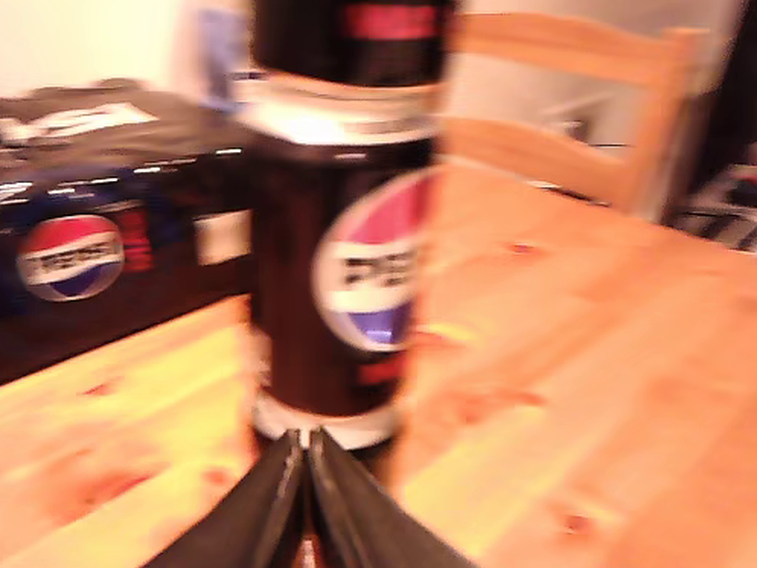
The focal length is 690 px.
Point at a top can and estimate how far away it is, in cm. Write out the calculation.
Pixel: (354, 0)
Edge pixels: (255, 9), (453, 9)
Apparent span = 453 - 255 = 198 px
True span ~ 5.4 cm
Distance = focal length * true span / apparent span = 690 * 5.4 / 198 = 18.8 cm
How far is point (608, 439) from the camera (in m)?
0.415
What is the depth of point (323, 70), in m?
0.189
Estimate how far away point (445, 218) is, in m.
0.700
